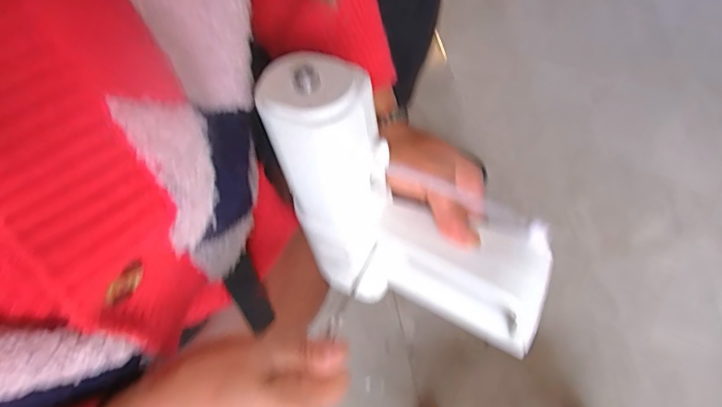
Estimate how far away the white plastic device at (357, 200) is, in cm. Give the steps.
Endpoints: (255, 95), (535, 336)
Actual size ≈ 25.4 cm
Size in pixels = √((535 - 255)² + (336 - 95)²) = 369 px
Focal length ≈ 480 px
Distance = focal length × actual size / size in pixels = 480 × 25.4 / 369 = 33.0 cm
